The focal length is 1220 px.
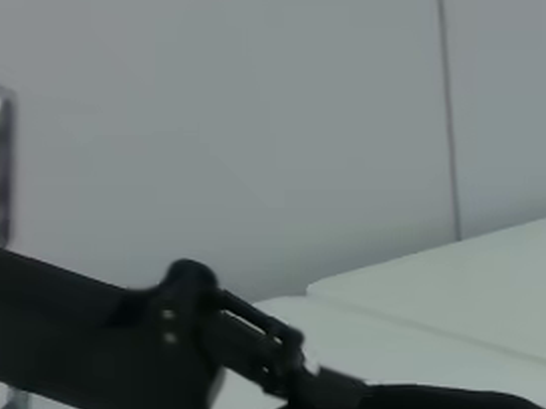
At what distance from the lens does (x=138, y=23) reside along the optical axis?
869mm

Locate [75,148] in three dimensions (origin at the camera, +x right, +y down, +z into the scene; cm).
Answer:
(-13.8, -3.9, 85.8)

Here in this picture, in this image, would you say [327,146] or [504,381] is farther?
[327,146]

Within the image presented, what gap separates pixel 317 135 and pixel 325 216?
2.52 inches

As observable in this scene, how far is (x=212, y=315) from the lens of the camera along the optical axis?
43.8cm

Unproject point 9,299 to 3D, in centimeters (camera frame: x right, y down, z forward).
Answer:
(-9.7, 3.5, 45.0)

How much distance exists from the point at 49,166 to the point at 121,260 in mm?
87

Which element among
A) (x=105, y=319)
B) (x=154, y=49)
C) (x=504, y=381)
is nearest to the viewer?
(x=105, y=319)

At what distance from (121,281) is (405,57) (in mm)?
290

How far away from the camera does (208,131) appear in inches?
35.55

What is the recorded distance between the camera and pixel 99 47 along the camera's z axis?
0.86m

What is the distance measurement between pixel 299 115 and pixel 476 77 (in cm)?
16.8

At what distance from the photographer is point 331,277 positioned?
96.7 centimetres

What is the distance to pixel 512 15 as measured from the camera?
101.7cm

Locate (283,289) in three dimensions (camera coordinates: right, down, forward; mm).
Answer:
(8, 66, 947)

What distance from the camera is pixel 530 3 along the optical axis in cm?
102.3

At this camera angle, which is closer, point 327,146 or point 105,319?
point 105,319

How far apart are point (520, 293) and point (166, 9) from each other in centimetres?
32.0

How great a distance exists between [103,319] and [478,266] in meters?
0.51

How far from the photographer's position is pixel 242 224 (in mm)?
925

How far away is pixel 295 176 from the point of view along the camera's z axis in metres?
0.94

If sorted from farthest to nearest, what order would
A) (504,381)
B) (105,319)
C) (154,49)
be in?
(154,49), (504,381), (105,319)

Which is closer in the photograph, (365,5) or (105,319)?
(105,319)
